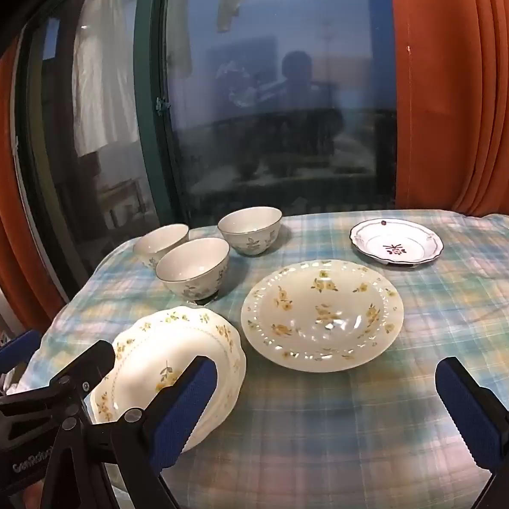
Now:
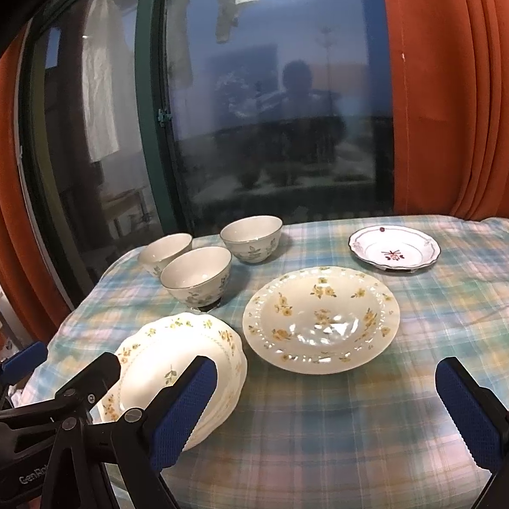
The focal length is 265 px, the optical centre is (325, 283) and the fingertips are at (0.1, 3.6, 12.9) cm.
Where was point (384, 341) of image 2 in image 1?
[388, 338]
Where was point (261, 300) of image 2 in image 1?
[260, 294]
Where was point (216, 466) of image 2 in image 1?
[215, 466]
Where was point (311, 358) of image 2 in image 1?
[313, 355]
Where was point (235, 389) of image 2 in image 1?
[234, 387]
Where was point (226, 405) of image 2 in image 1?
[225, 405]
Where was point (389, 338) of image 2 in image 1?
[393, 335]
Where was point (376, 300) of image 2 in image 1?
[379, 295]
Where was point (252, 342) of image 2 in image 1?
[251, 338]
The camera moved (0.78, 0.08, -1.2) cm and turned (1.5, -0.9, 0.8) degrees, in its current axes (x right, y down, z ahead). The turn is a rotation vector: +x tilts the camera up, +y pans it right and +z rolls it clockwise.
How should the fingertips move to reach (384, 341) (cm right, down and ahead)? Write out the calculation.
Match in image 1: (388, 338)
Lens distortion: small
Without the rotation = (388, 338) rotated by (-1.5, 0.9, -0.8) degrees = (394, 345)
Shift in x = 394 − 384 = 10 px
Pixels from centre = 394 − 325 = 69 px
Depth = (focal length × move right − pixels from centre × move ahead) ÷ shift = (265 × 0.78 − 69 × (-1.2)) ÷ 10 = (206.7 − (-82.8)) ÷ 10 = 289.5 ÷ 10 = 28.9 cm
Right of the camera ≈ 6.6 cm
Down from the camera ≈ 6.6 cm
From the fingertips = (right, down, depth) − fingertips = (6.6, 6.6, 28.9) − (0.1, 3.6, 12.9) = (6.5, 3.0, 16.0) cm
If I closed now, would that point be between the fingertips? no
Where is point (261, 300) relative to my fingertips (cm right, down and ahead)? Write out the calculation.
Match in image 1: (260, 294)
Lens distortion: small
Without the rotation = (260, 294) rotated by (-1.5, 0.9, -0.8) degrees = (265, 302)
Shift in x = 265 − 261 = 4 px, too small to triangulate
Depth ≈ 36.2 cm
Right of the camera ≈ -9.0 cm
Down from the camera ≈ 2.4 cm
From the fingertips = (right, down, depth) − fingertips = (-9.0, 2.4, 36.2) − (0.1, 3.6, 12.9) = (-9.1, -1.2, 23.3) cm
If I closed now, would that point be between the fingertips? no
